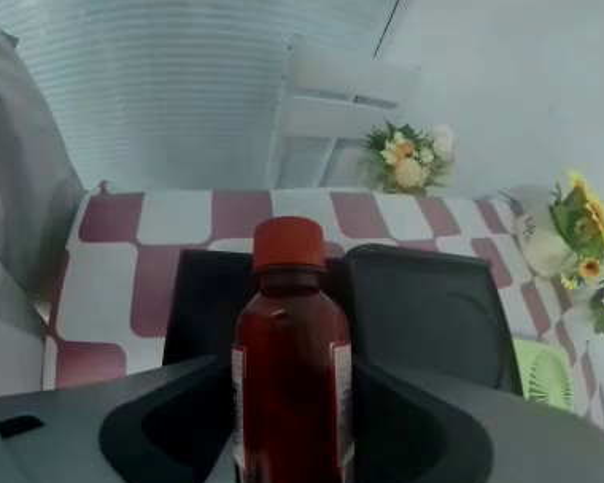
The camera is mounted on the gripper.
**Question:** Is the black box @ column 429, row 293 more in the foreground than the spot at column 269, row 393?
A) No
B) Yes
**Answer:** A) No

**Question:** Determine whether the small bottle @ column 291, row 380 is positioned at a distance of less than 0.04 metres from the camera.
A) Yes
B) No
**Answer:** B) No

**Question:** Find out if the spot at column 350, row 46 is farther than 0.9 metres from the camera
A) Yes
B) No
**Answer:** B) No

